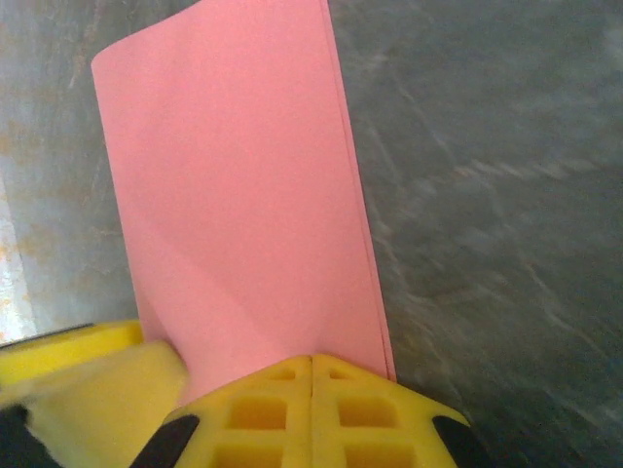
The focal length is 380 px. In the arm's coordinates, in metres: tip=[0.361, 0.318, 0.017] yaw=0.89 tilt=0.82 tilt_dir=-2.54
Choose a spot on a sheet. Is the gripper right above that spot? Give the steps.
Sheet: at (243, 195)
Spot straight below the gripper: (321, 371)
Error right in the image ≈ -0.023 m
Error up in the image ≈ 0.042 m
Image right, in the arm's axes = (cos(yaw), sin(yaw)) = (cos(0.89), sin(0.89)) = (0.629, 0.777)
Image up, in the arm's axes = (-sin(yaw), cos(yaw)) = (-0.777, 0.629)
Move = error right × image right + error up × image up = -0.023 × (0.629, 0.777) + 0.042 × (-0.777, 0.629) = (-0.047, 0.009) m
Goal = tip + move = (0.361, 0.318) + (-0.047, 0.009) = (0.314, 0.327) m
Length of the move = √((-0.047)² + 0.009²) = 0.048 m
Lined up (within 0.02 m)? 0.048 ≥ 0.02, so no
